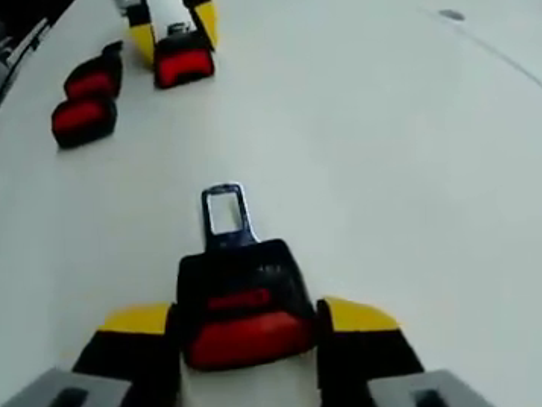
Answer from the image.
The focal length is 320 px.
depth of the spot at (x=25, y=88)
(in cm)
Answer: 31.0
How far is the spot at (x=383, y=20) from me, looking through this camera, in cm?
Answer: 31.7
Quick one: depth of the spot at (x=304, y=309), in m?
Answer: 0.112
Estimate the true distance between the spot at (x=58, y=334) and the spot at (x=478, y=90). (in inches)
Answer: 13.5
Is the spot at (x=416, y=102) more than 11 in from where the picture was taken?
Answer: no
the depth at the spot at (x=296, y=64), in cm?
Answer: 26.0
